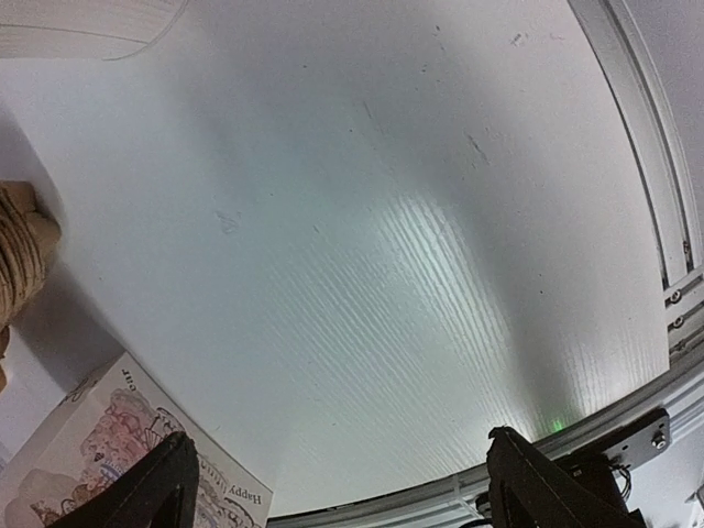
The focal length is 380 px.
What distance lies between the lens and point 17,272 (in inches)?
7.00

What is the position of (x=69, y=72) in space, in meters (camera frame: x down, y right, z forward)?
(-0.132, -0.189, 0.189)

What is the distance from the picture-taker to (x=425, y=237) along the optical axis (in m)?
0.214

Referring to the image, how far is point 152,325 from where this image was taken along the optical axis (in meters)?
0.263

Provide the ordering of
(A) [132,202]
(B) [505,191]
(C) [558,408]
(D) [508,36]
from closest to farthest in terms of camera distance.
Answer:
(D) [508,36], (B) [505,191], (A) [132,202], (C) [558,408]

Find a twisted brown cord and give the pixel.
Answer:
(20, 259)

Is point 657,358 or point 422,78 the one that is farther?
point 657,358

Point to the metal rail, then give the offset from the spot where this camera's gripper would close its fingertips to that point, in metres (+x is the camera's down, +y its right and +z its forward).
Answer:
[644,165], offset (-0.116, 0.192, 0.090)

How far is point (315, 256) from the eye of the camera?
0.226 m

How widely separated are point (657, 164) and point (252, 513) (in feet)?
1.397

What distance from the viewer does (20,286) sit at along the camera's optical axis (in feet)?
0.602

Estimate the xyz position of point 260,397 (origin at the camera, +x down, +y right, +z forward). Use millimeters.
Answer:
(104, -66, 279)

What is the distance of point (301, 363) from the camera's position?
0.855 ft

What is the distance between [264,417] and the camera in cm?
28.8

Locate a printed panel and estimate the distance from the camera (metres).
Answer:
(105,468), 0.205 metres

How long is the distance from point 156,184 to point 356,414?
8.59 inches

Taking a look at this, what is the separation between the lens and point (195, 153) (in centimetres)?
20.7

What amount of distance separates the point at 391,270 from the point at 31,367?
1.343 ft

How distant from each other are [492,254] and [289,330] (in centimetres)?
13.9

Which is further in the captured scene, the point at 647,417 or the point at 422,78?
the point at 647,417
